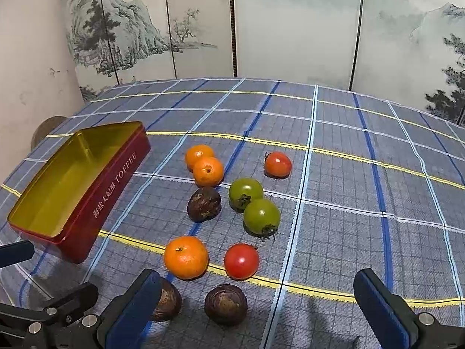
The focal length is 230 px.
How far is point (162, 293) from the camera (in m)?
0.169
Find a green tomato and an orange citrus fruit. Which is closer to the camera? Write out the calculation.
Green tomato: pixel (262, 215), depth ≈ 21.6 cm
Orange citrus fruit: pixel (185, 254), depth ≈ 18.6 cm
Depths: 18.6 < 21.6
Closer: orange citrus fruit
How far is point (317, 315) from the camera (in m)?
0.178
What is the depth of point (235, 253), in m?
0.192
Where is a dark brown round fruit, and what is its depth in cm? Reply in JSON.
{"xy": [169, 305], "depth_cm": 16.8}
